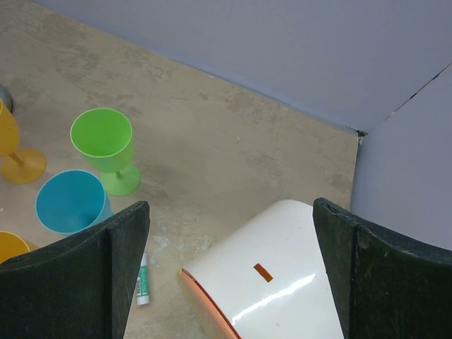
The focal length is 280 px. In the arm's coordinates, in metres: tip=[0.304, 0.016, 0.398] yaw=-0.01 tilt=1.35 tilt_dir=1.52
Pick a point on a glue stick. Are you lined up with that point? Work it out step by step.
Glue stick: pixel (145, 298)
Spot straight below the gripper: (197, 259)
Offset right in the picture: about -0.069 m
Offset up in the picture: about -0.037 m
Picture right, in the arm's axes = (cos(yaw), sin(yaw)) = (cos(-0.01), sin(-0.01)) = (1.000, -0.010)
Picture up, in the arm's axes = (-sin(yaw), cos(yaw)) = (0.010, 1.000)
Move = offset right * picture right + offset up * picture up = -0.069 * (1.000, -0.010) + (-0.037) * (0.010, 1.000) = (-0.069, -0.036) m
Target = tip + move = (0.304, 0.016) + (-0.069, -0.036) = (0.235, -0.020) m
Distance to move = sqrt((-0.069)^2 + (-0.036)^2) = 0.078 m
Lined up (within 0.02 m)? 0.078 >= 0.02, so no
